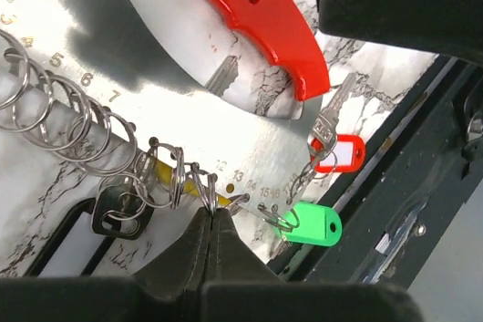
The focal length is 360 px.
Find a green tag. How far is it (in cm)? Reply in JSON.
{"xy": [321, 224], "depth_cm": 19.9}
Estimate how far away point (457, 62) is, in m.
0.28
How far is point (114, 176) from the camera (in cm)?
13.3
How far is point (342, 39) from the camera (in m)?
0.19
